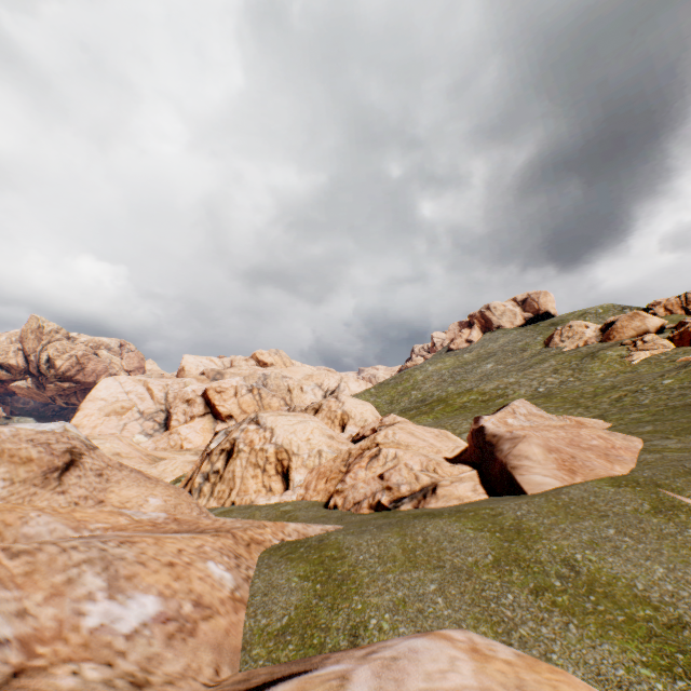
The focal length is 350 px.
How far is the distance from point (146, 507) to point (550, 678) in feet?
38.9

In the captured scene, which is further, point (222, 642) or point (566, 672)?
point (222, 642)

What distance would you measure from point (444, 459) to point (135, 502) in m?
13.0

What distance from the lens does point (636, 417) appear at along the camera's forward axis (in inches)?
792

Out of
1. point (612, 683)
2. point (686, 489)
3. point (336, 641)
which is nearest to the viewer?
point (612, 683)

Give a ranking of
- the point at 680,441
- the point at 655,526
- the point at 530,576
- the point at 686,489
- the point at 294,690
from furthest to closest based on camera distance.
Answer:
the point at 680,441 → the point at 686,489 → the point at 655,526 → the point at 530,576 → the point at 294,690

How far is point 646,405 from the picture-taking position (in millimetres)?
22938

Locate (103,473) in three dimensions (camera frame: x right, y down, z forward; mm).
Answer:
(-8232, 4345, 11734)

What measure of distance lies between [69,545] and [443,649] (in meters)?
4.77

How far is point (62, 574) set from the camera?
158 inches

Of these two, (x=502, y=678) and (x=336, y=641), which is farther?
(x=336, y=641)

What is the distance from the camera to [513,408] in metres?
18.3

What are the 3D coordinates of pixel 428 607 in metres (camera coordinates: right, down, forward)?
(1.04, 3.31, 4.37)

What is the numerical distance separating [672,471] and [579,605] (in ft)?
17.3

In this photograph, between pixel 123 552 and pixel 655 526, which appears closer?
pixel 123 552

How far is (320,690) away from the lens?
276cm

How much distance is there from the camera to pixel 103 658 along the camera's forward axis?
329 cm

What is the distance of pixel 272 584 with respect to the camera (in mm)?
5430

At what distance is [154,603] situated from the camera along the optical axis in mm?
4195

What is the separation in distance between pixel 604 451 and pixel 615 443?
1.58m

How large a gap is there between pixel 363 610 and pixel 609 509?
473 cm

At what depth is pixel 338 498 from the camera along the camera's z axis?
14.9 meters

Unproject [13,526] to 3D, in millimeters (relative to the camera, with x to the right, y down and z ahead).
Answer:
(-5371, 2926, 5590)
